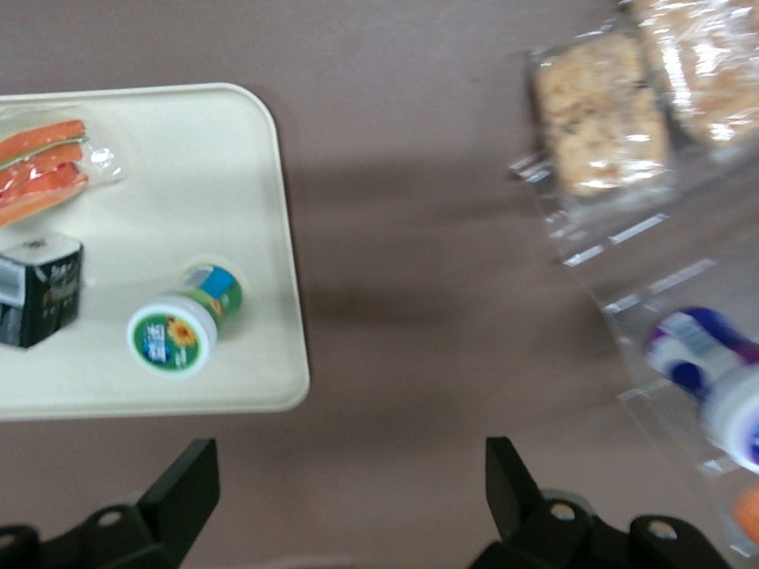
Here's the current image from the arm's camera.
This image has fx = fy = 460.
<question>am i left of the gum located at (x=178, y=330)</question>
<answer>No</answer>
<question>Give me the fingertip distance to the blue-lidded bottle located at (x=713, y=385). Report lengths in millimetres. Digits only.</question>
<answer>187</answer>
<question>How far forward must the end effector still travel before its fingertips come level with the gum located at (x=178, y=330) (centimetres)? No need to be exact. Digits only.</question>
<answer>14</answer>
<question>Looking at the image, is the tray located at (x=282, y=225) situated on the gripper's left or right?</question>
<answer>left</answer>
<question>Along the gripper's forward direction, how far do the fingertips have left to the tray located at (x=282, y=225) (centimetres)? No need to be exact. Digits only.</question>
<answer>21</answer>
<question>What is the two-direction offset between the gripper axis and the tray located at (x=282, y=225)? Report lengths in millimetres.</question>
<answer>69 to the left, 73 up</answer>
